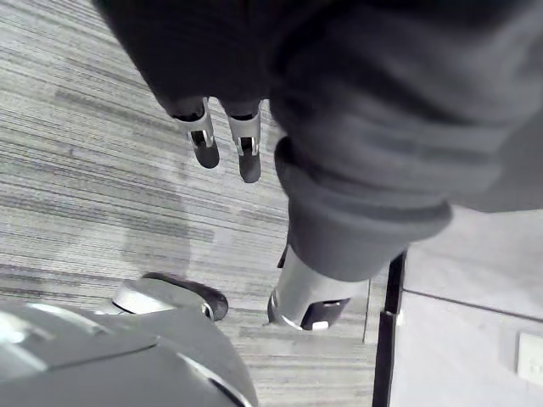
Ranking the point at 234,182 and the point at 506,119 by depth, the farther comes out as the point at 234,182.
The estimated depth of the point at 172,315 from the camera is 18.0 centimeters.
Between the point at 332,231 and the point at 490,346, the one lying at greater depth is the point at 490,346.
